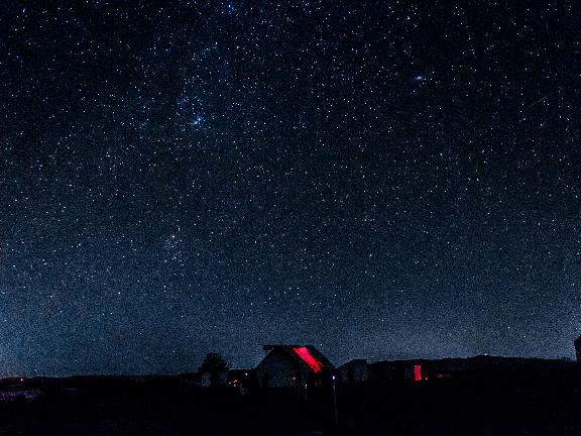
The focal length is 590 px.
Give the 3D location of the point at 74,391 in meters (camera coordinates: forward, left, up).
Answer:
(47.24, 17.52, -14.01)

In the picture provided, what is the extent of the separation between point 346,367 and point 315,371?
45.3 ft

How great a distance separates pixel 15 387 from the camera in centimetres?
5096

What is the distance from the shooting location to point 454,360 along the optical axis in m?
55.3

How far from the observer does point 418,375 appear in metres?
43.9

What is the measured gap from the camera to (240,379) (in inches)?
1839

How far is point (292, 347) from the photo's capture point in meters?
41.9

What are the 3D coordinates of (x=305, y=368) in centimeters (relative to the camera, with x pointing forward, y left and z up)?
(4146, -103, -1064)

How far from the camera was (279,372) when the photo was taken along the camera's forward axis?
4202 centimetres

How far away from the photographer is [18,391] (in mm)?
46625

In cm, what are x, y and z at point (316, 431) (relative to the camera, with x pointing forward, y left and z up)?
(1819, -79, -660)

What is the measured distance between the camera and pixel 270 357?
139 feet

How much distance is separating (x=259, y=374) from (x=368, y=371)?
42.1 ft

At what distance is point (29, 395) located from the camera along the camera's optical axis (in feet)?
147
